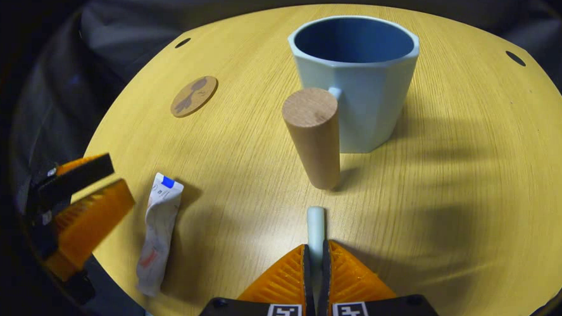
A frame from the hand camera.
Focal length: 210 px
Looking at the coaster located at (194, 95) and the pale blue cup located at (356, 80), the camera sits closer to the pale blue cup.
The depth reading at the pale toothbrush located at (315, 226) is 13.5 centimeters.
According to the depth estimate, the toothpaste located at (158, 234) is 15.8 centimeters from the camera.
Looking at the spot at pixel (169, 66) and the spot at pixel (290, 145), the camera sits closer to the spot at pixel (290, 145).
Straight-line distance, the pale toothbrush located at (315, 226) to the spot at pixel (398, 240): 6.3 centimeters.
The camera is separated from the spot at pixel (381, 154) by 15.2 centimeters.
